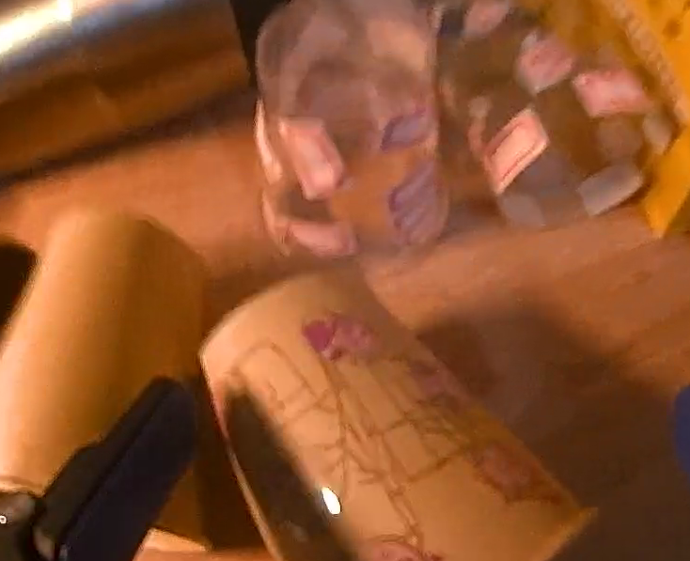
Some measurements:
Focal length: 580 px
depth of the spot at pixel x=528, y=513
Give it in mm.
95 mm

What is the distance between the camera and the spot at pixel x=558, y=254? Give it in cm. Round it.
19 cm

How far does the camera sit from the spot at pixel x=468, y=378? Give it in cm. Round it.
18 cm

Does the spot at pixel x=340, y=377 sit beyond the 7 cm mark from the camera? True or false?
True

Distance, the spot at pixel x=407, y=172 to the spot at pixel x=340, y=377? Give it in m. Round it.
0.07 m

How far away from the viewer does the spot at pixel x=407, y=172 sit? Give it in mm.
164 mm

